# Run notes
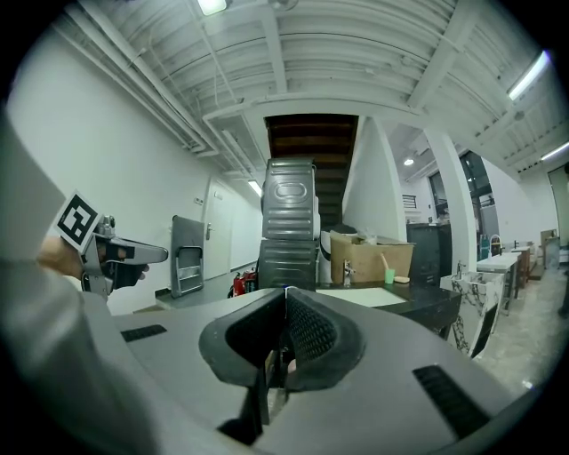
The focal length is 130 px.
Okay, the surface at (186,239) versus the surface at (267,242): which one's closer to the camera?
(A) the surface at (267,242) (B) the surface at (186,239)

(A)

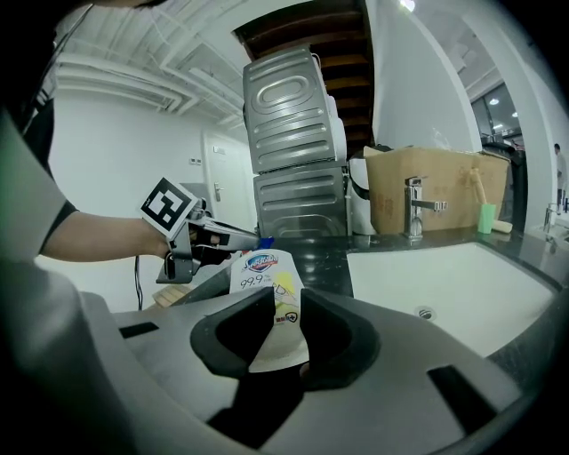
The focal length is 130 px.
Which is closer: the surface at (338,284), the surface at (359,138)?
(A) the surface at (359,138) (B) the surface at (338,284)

(B)

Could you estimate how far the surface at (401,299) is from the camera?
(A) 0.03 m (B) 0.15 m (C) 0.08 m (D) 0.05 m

(B)

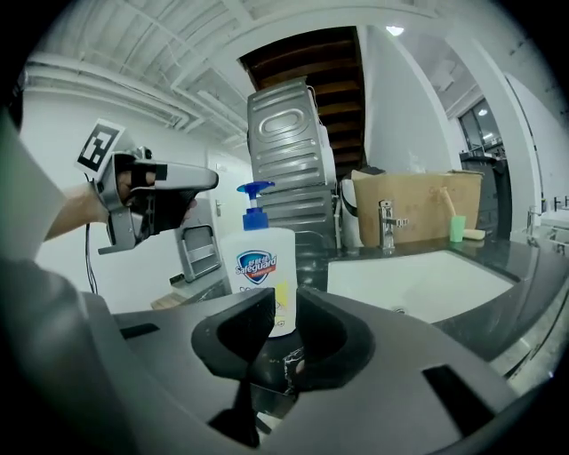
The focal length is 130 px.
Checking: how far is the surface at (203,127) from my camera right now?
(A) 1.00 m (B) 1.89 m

(B)

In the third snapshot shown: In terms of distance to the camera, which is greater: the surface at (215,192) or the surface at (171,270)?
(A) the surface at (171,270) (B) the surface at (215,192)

(B)

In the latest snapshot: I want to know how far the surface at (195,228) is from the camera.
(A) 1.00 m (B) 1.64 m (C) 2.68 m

(B)

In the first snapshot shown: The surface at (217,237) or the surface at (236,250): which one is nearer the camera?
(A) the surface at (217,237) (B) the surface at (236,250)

(A)

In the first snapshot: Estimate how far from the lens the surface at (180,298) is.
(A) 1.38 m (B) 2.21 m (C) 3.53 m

(A)

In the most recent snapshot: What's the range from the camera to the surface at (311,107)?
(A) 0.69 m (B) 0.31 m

(A)

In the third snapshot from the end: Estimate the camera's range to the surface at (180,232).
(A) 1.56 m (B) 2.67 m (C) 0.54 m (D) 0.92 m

(A)

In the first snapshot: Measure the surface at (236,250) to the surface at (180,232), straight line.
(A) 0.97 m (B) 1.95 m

(B)

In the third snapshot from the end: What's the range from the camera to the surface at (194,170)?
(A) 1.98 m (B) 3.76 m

(A)

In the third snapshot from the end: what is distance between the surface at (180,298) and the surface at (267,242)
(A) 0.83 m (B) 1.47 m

(B)

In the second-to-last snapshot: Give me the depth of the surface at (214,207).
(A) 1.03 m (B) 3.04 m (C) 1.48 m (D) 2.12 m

(D)

